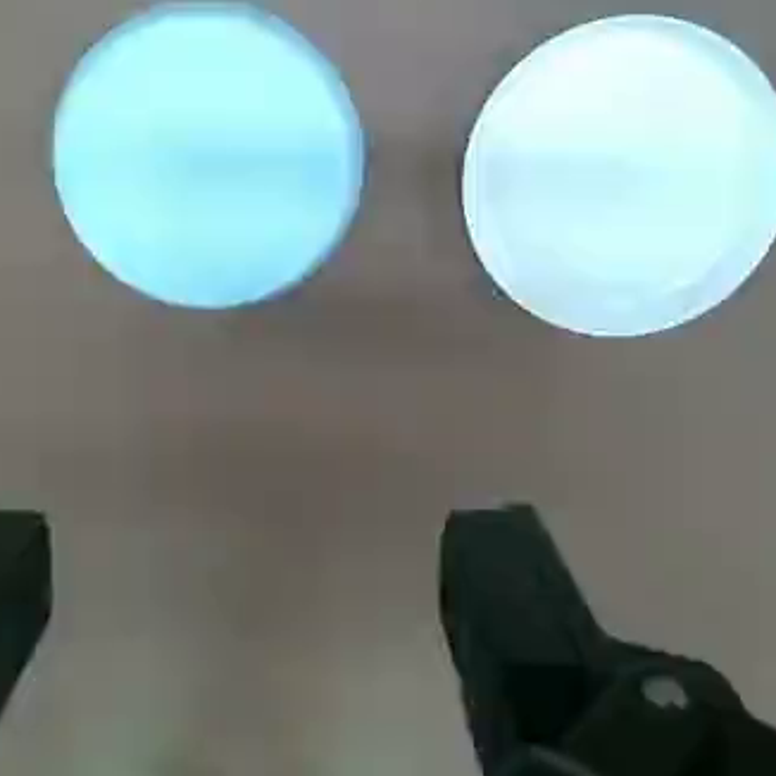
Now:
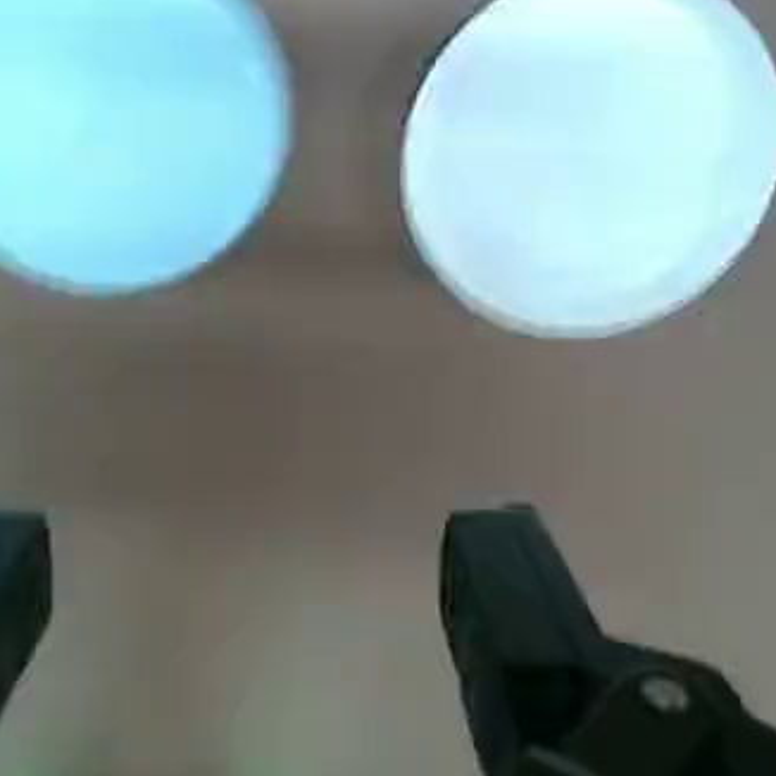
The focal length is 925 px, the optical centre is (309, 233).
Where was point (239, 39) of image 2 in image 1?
[321, 89]
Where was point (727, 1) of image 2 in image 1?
[736, 47]
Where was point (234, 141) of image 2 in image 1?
[318, 176]
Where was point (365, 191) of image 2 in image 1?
[429, 219]
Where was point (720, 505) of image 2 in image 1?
[763, 506]
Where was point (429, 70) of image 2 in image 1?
[481, 112]
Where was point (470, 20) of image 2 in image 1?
[515, 68]
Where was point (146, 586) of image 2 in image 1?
[237, 588]
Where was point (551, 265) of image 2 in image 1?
[594, 279]
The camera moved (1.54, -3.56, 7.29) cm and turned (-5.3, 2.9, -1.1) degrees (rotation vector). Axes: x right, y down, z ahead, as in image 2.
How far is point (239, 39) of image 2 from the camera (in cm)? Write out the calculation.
Match in image 1: (321, 89)
Lens distortion: small
Corrected for the turn = (321, 89) rotated by (5.3, -2.9, 1.1) degrees = (278, 0)
Disparity in x = 278 - 239 = 39 px
Pixels from centre = 278 - 309 = -31 px
Depth = (focal length * move right - pixels from centre * move ahead) / disparity = (925 * 1.54 - (-31) * 7.29) / 39 = (1424.5 - (-225.99)) / 39 = 1650.49 / 39 = 42.3 cm
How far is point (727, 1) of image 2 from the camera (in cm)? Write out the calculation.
Match in image 1: (736, 47)
Lens distortion: small
Corrected for the turn = (736, 47) rotated by (5.3, -2.9, 1.1) degrees = (694, -31)
Disparity in x = 694 - 727 = -33 px
Pixels from centre = 694 - 309 = 385 px
Depth = (focal length * move right - pixels from centre * move ahead) / disparity = (925 * 1.54 - 385 * 7.29) / (-33) = (1424.5 - 2806.65) / (-33) = -1382.15 / (-33) = 41.9 cm
